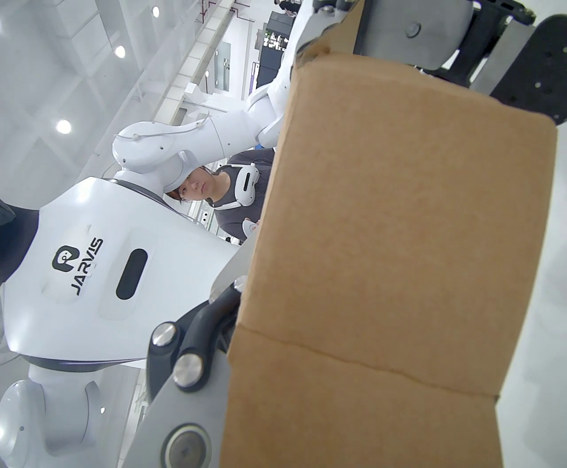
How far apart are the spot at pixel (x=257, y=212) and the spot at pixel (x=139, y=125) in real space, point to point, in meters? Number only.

0.553

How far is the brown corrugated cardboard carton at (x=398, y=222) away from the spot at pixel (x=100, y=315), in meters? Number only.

0.346

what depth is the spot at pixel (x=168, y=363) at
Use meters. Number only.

0.060

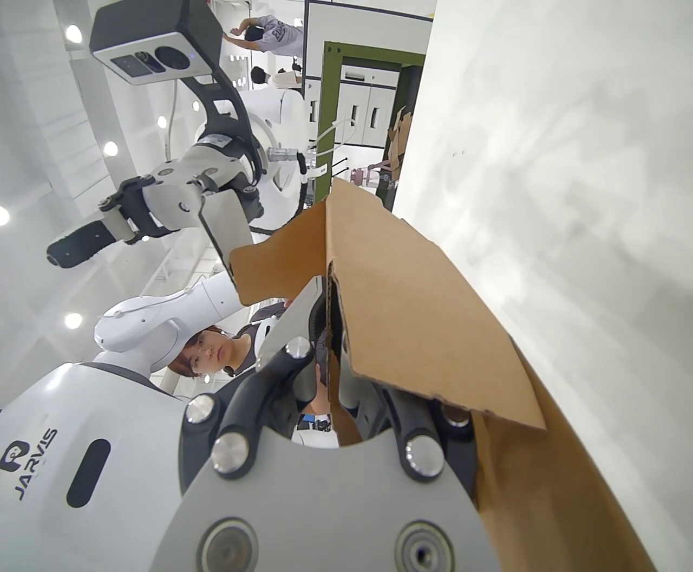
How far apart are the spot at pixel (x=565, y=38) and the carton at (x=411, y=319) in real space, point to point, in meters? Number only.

0.266

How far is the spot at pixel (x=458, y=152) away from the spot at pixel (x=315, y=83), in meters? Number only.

1.305

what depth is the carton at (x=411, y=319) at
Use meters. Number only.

0.085

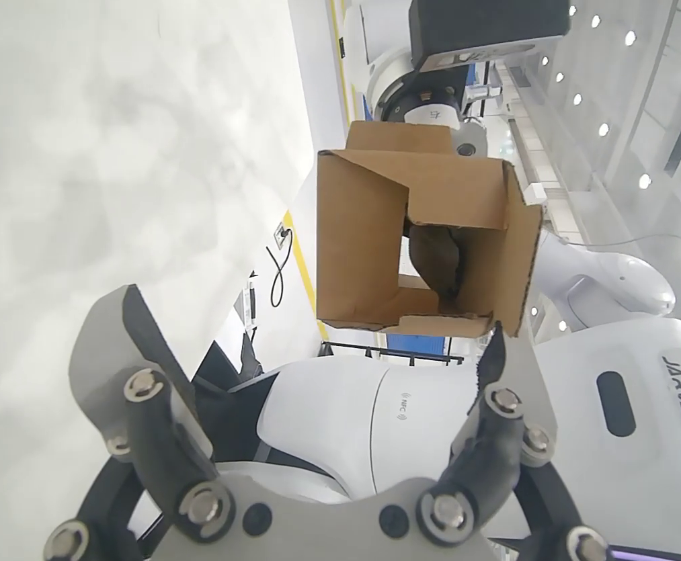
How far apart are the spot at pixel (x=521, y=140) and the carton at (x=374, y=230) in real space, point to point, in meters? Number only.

7.292

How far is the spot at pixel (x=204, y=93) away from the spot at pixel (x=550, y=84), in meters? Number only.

7.925

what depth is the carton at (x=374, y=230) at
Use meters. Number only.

0.138

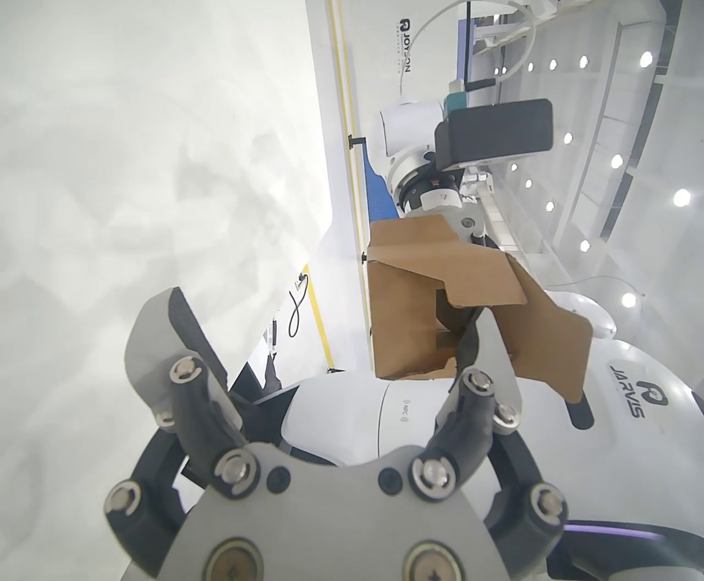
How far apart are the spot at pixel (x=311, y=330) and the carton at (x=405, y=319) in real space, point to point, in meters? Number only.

1.997

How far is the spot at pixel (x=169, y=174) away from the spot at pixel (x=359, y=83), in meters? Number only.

2.999

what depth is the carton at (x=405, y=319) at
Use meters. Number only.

0.164

